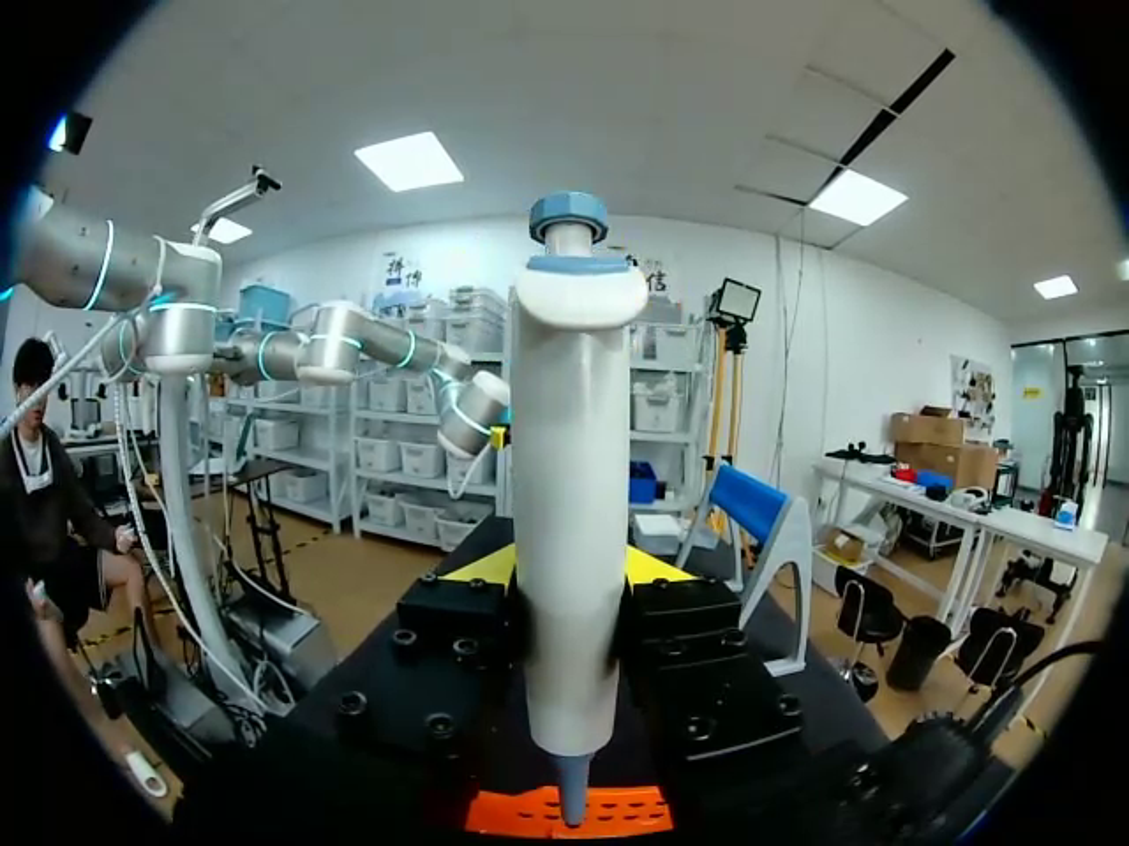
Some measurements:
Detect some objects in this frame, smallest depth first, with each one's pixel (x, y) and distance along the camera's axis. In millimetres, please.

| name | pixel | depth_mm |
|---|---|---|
| white table | [870, 480] | 1703 |
| cardboard box | [842, 545] | 1771 |
| white storage bin | [657, 408] | 2092 |
| blue storage bin | [643, 485] | 2107 |
| white storage bin | [674, 344] | 2143 |
| white storage bin | [471, 332] | 2245 |
| white storage bin | [457, 467] | 2303 |
| white storage bin | [374, 455] | 2307 |
| white storage bin | [418, 460] | 2313 |
| white storage bin | [420, 399] | 2333 |
| white storage bin | [387, 392] | 2347 |
| white storage bin | [383, 508] | 2387 |
| white storage bin | [270, 434] | 2413 |
| white storage bin | [267, 390] | 2442 |
| white storage bin | [302, 485] | 2462 |

